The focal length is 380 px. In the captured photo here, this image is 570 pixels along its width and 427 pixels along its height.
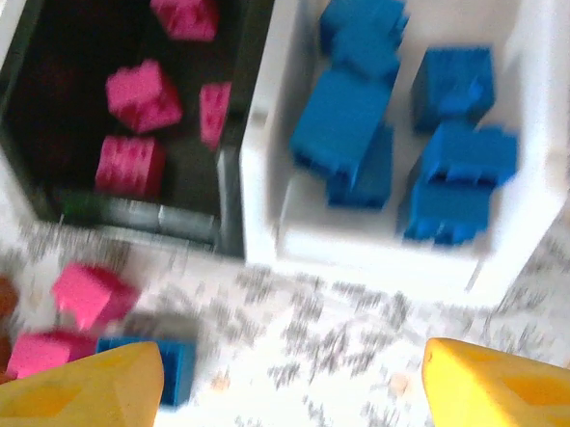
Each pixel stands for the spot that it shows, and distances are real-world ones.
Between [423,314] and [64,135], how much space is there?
0.217 meters

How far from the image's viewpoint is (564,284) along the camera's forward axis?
19.6 centimetres

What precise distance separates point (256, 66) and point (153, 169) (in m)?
0.098

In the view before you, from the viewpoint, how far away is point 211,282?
22.0cm

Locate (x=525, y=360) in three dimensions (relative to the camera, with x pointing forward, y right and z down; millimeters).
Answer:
(76, 49, 30)

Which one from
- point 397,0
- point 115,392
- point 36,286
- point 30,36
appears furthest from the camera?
point 36,286

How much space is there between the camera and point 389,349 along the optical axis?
200mm

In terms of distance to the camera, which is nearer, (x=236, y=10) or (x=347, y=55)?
(x=347, y=55)

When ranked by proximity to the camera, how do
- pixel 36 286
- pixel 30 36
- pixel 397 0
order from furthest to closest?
pixel 36 286 > pixel 397 0 > pixel 30 36

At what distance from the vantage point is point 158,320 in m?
0.220

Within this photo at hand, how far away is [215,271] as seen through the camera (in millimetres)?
222

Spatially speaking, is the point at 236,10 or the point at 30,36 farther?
the point at 236,10

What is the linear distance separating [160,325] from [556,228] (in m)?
0.229

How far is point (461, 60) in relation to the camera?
0.184 metres

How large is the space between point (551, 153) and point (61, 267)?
263 mm

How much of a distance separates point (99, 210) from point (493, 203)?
191mm

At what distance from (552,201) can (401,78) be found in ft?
0.413

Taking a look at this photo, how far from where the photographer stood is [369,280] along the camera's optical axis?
0.177 m

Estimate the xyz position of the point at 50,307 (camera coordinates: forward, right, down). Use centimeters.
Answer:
(23.0, -14.4, 5.8)

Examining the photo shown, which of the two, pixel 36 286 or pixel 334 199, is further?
pixel 36 286

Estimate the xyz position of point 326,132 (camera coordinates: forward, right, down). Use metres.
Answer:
(0.160, 0.018, -0.034)

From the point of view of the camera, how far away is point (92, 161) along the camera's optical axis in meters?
0.224

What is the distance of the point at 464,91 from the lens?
18.1 centimetres
